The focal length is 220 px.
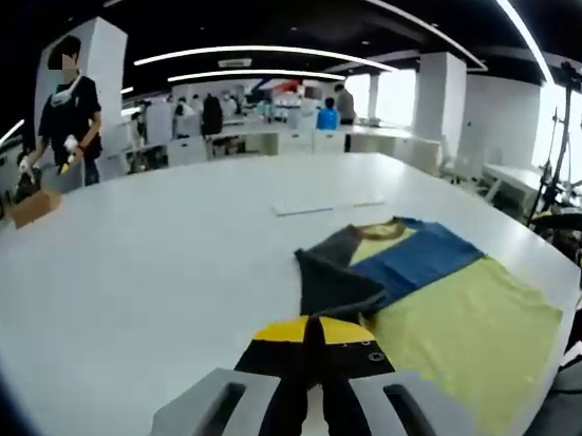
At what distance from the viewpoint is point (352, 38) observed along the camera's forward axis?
342.0 cm

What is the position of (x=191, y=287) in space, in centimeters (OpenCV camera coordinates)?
(-14.5, 9.8, 29.0)

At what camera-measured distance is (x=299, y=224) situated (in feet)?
1.49

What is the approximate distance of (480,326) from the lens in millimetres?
190

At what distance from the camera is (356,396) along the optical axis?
0.157 feet

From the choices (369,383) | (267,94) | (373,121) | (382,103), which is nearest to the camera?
(369,383)

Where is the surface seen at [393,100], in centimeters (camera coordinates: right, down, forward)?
(250.5, -299.5, 467.4)

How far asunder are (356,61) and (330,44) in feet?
3.89

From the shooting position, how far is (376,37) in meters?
3.13

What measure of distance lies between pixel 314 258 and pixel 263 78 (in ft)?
21.42

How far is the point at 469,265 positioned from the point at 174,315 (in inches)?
18.61

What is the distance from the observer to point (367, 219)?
469 mm

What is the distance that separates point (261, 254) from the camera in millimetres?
363

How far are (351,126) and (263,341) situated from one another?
12.415ft

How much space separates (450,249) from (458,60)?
4623 mm

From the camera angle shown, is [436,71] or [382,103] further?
[382,103]

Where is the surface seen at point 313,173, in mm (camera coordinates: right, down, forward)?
(75, -152, 758)

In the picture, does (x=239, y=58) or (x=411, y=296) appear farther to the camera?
(x=239, y=58)

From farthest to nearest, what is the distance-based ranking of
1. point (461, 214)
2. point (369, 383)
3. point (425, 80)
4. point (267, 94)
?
point (267, 94) → point (425, 80) → point (461, 214) → point (369, 383)

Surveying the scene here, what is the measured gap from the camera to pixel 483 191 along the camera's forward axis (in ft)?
5.79

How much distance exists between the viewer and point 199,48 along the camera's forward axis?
11.479 ft

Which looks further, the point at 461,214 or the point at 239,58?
the point at 239,58

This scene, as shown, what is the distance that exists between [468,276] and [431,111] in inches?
166.34
